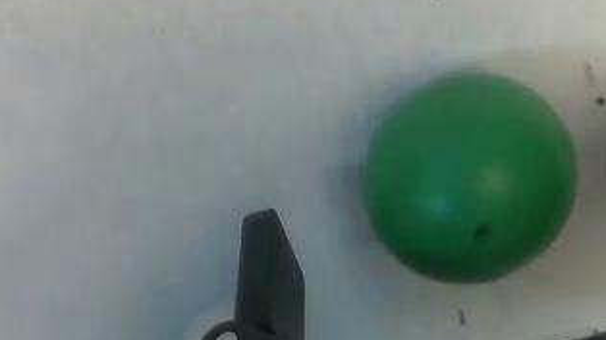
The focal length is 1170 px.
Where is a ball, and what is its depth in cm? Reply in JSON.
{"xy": [471, 174], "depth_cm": 22.1}
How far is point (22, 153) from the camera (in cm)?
26.6
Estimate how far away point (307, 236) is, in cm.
27.8
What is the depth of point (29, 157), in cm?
26.6
